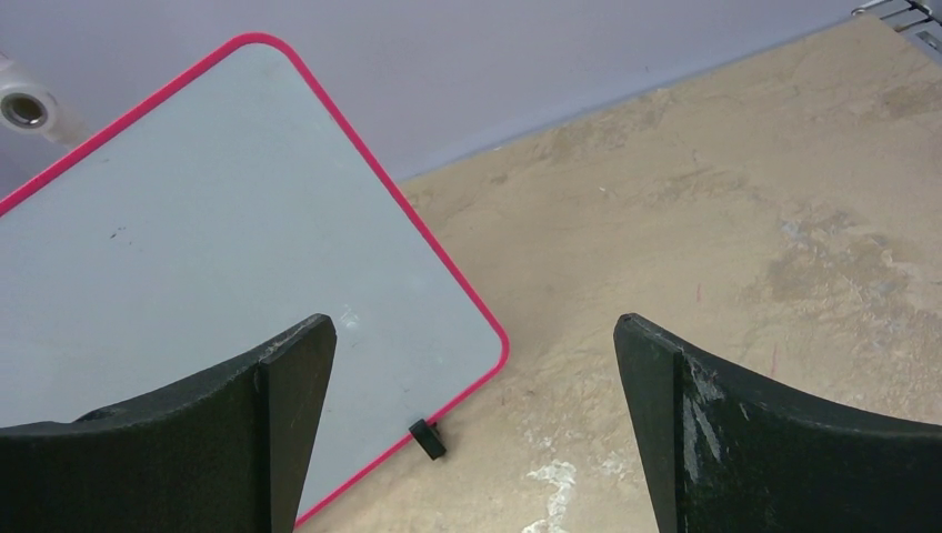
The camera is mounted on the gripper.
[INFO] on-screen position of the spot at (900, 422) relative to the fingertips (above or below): below
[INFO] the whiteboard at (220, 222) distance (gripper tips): 22.3 cm
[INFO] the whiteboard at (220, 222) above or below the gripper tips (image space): above
